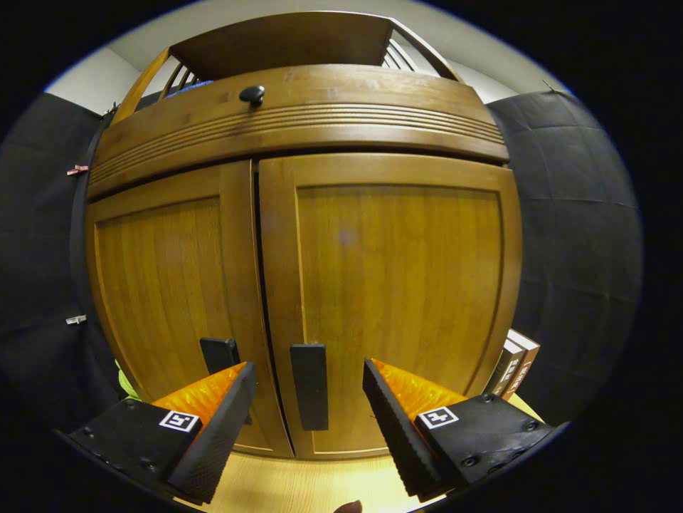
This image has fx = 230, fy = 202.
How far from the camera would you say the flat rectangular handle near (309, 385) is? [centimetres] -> 19.3 centimetres from the camera.
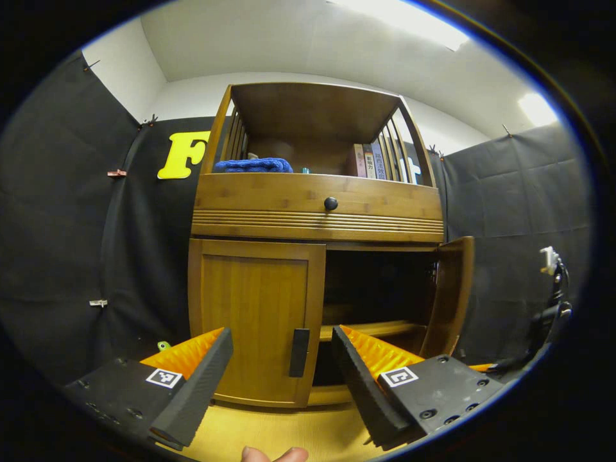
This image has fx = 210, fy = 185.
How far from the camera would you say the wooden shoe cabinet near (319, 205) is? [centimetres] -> 40.4 centimetres from the camera.
